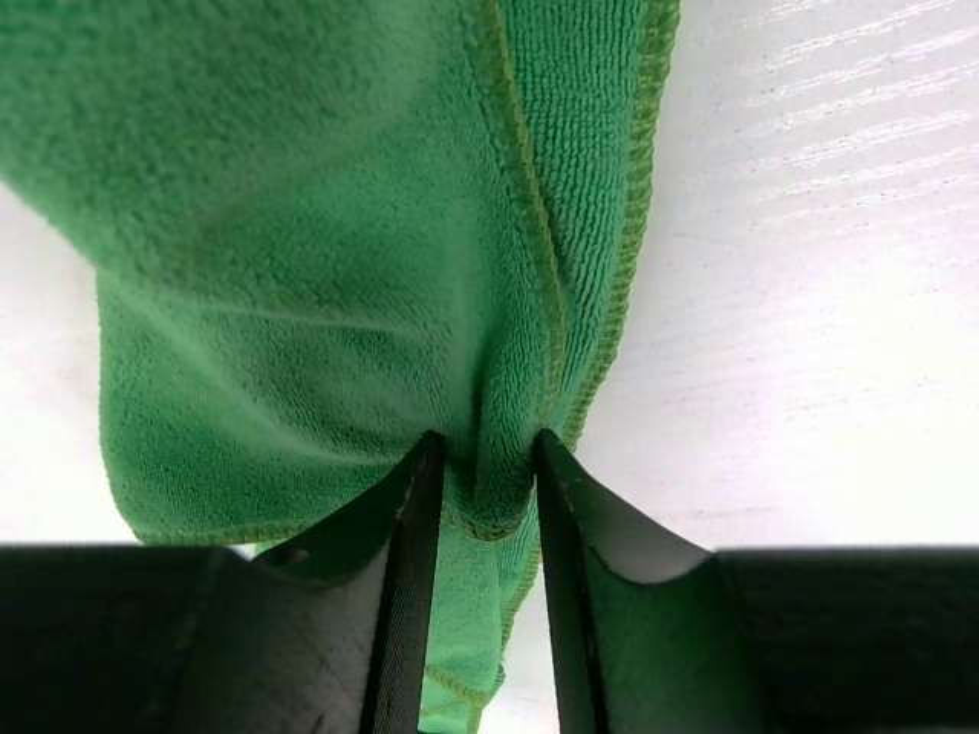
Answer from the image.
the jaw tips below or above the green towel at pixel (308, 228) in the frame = below
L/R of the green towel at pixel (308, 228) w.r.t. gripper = left
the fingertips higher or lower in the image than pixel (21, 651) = higher
